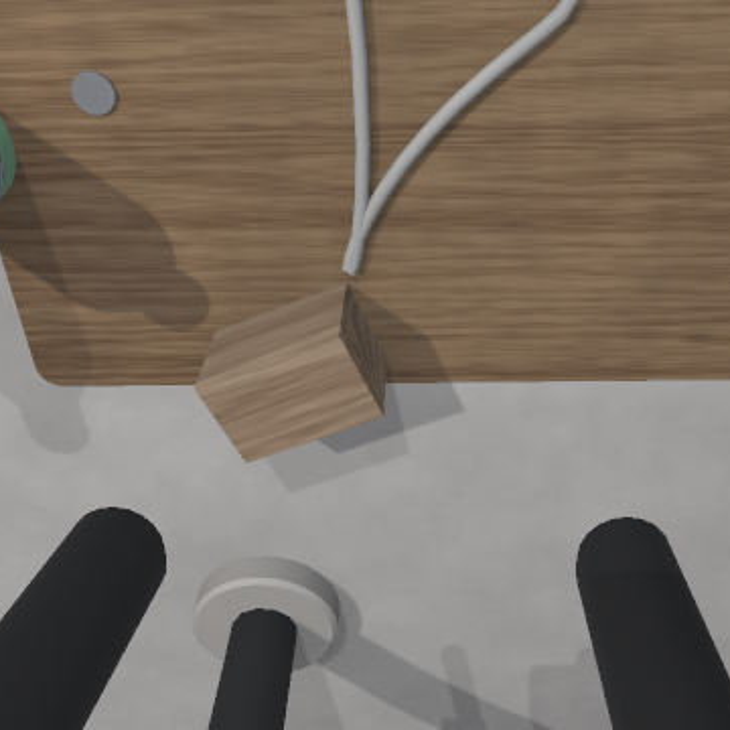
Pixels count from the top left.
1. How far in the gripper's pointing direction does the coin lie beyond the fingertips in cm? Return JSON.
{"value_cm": 27.0}
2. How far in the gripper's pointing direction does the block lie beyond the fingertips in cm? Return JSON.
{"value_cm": 25.3}
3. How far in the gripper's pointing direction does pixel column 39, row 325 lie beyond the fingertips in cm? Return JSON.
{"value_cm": 29.8}
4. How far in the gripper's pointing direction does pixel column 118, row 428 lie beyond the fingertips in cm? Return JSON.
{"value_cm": 31.5}
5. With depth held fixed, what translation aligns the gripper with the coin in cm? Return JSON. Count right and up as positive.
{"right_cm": -13.9, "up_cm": 5.4}
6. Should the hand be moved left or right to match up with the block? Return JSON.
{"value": "left"}
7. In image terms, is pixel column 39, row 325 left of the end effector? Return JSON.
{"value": true}
